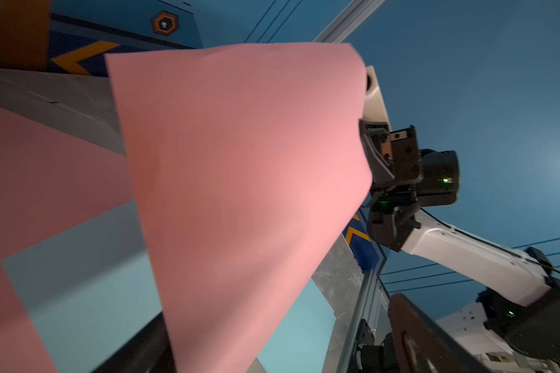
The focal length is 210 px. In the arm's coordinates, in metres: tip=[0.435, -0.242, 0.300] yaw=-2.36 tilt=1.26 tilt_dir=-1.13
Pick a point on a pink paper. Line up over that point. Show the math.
Pink paper: at (62, 180)
Where the gripper would land: (121, 336)
Gap right in the picture ~ -0.127 m
Gap up in the picture ~ 0.150 m
Picture right, in the arm's axes = (cos(yaw), sin(yaw)) = (cos(-2.36), sin(-2.36)) = (-0.710, -0.704)
Picture up, in the arm's axes = (-sin(yaw), cos(yaw)) = (0.704, -0.710)
Move = gap right * picture right + gap up * picture up = -0.127 * (-0.710, -0.704) + 0.150 * (0.704, -0.710) = (0.196, -0.017) m
New position = tip + move = (0.435, -0.242) + (0.196, -0.017) = (0.631, -0.259) m
Distance to move = sqrt(0.196**2 + (-0.017)**2) = 0.197 m
Lined up before the move (within 0.02 m)? 0.197 >= 0.02, so no
